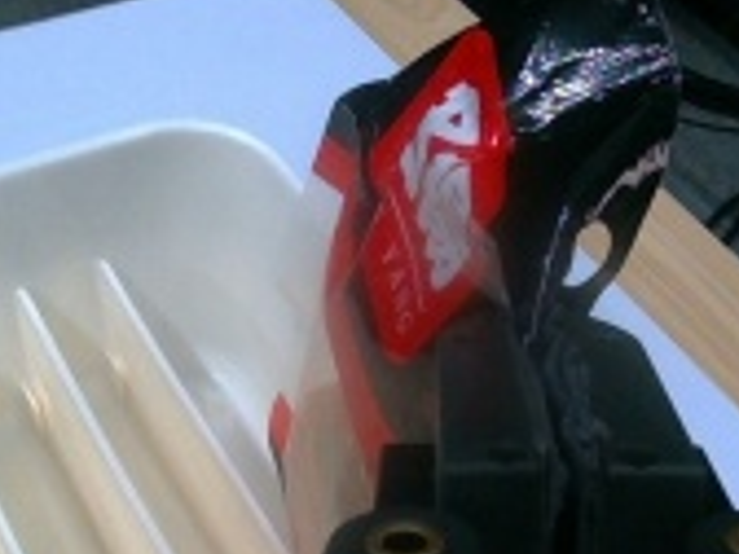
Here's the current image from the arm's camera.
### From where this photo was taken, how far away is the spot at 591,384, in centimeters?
9.1 cm

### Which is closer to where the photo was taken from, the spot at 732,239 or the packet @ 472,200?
the packet @ 472,200

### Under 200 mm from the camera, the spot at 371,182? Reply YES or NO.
YES

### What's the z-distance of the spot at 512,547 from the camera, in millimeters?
77 mm

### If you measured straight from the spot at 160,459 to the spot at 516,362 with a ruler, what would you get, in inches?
7.6 in

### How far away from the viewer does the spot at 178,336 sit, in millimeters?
282 mm

